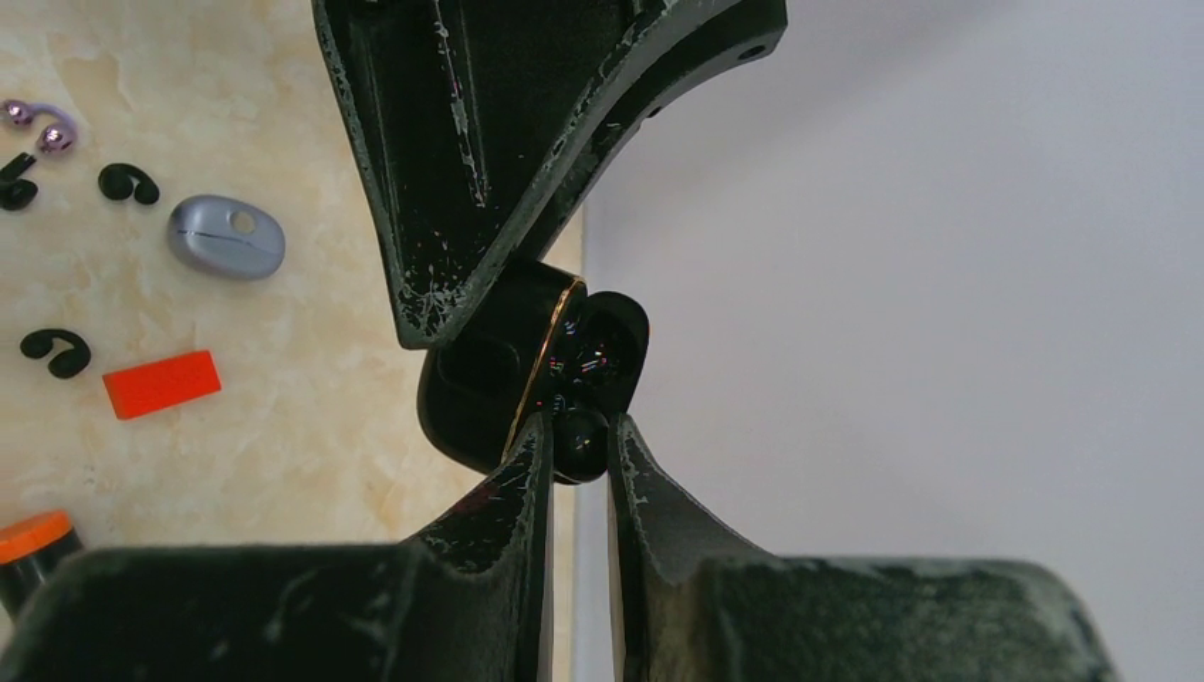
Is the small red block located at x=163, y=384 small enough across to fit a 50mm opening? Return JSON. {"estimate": true}
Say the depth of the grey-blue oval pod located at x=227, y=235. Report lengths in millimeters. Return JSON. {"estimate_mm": 356}
